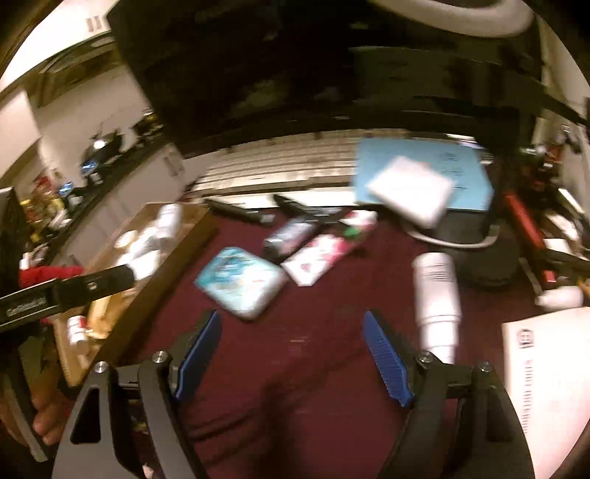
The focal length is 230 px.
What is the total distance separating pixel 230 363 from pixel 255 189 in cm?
25.2

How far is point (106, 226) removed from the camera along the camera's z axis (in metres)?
0.770

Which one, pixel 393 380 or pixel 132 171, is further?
pixel 132 171

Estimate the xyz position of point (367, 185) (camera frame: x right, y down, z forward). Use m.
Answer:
(0.084, -0.072, 0.240)

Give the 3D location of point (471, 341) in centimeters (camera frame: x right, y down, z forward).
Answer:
(13.8, 7.1, 12.5)

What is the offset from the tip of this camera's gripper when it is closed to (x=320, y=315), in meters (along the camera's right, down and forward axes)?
(0.021, 0.019, 0.055)

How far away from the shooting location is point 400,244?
0.210 metres

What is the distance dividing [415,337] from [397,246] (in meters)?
0.095

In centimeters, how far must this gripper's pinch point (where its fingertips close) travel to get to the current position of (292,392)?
7.0

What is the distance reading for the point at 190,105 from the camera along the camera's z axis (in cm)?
33.4

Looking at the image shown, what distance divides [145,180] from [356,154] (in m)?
1.080

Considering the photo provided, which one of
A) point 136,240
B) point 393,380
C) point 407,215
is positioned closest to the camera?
point 393,380

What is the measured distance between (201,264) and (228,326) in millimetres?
104

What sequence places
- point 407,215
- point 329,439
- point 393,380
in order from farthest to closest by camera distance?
1. point 407,215
2. point 329,439
3. point 393,380

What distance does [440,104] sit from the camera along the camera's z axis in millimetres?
232

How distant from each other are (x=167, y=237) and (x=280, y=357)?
19.7 cm

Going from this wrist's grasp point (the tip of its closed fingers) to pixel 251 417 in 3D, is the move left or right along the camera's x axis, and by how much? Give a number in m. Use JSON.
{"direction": "left", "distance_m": 0.033}

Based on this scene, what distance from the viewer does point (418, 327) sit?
0.151 m

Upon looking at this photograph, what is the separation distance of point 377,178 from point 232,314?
0.205 meters

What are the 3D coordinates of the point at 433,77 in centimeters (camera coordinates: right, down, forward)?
(19.8, -24.3, 20.4)

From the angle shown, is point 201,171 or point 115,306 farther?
point 201,171

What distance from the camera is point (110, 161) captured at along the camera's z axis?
0.875 metres

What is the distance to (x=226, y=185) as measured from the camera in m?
0.339

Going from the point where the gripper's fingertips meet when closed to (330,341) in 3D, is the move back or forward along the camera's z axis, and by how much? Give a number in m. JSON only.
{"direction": "forward", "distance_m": 0.037}

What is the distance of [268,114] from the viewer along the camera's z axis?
33.4 cm

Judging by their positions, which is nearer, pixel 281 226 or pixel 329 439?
pixel 329 439

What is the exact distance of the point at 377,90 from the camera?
0.255m
